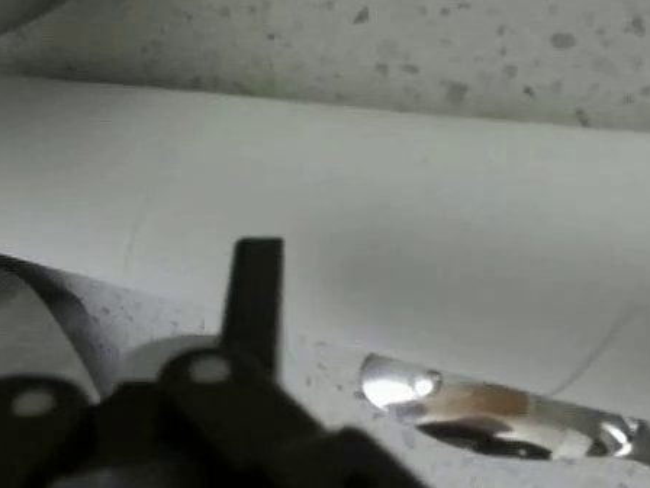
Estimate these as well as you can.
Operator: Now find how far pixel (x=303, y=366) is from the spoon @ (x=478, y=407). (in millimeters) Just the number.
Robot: 64
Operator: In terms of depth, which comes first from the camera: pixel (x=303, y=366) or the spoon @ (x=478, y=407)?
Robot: spoon @ (x=478, y=407)
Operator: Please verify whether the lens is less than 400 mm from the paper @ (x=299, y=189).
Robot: Yep
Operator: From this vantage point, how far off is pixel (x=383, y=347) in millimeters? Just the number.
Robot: 182
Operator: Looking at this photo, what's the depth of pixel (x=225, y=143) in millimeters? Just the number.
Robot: 198
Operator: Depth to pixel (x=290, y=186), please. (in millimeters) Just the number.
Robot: 185
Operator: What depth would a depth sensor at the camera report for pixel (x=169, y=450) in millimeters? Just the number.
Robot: 116
